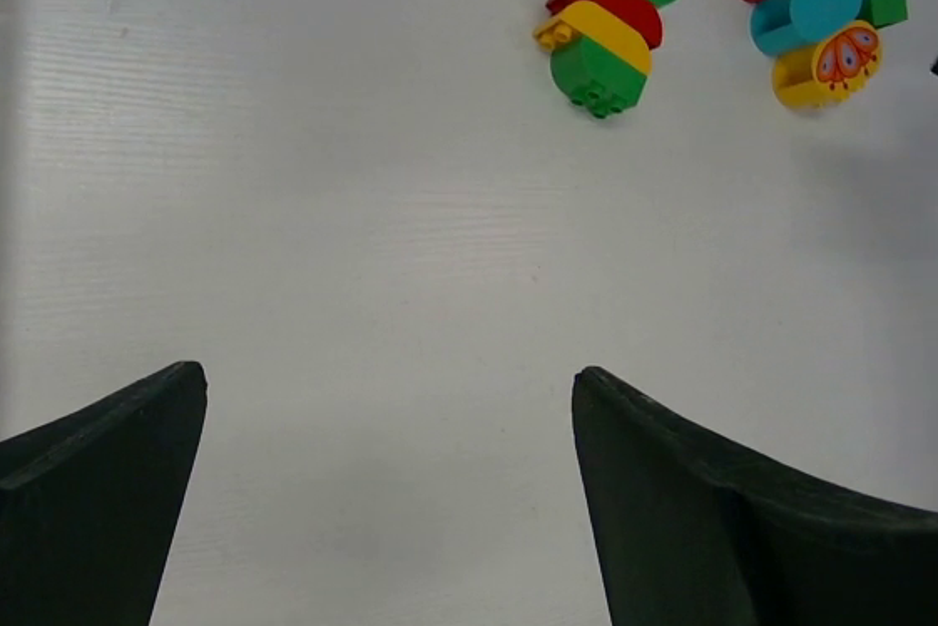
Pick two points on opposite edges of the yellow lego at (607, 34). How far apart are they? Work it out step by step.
Actual span ≈ 5.9 cm
Edge pixels: (549, 20), (648, 45)
Span in the image = sqrt((648 - 549)^2 + (45 - 20)^2) = 102 px
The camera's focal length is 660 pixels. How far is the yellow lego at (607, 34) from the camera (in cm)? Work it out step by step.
Depth = focal length * actual span / span in the image = 660 * 5.9 / 102 = 38.2 cm
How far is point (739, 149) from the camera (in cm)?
42.8
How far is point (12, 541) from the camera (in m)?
0.078
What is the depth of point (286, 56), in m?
0.334
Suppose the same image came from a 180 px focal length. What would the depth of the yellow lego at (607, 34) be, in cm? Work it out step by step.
Depth = focal length * actual span / span in the image = 180 * 5.9 / 102 = 10.4 cm
